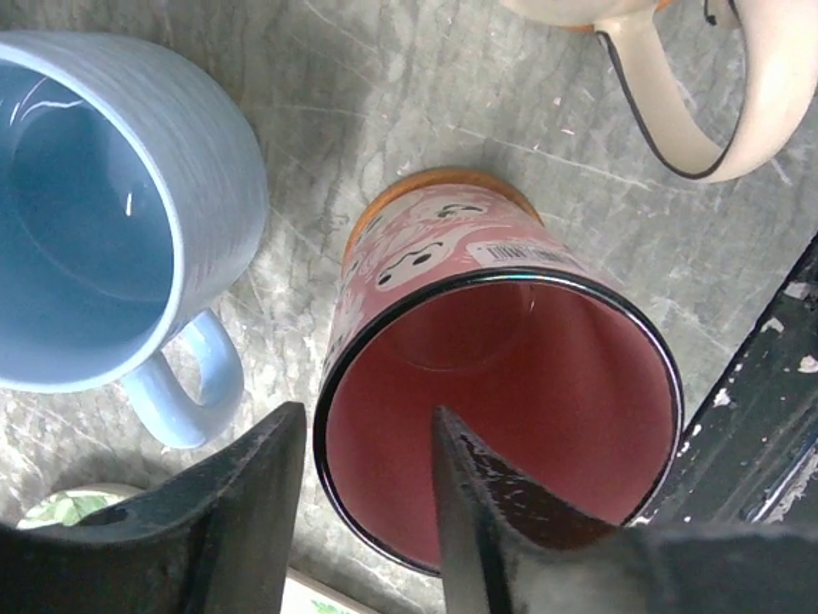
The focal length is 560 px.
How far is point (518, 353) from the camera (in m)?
0.234
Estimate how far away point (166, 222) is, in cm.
22.3
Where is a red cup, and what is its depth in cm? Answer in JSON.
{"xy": [468, 313], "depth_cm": 24.0}
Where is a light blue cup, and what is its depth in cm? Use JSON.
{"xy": [100, 184], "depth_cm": 21.6}
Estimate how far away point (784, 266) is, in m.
0.246
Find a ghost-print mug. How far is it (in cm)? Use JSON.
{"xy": [783, 29], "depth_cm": 11.3}
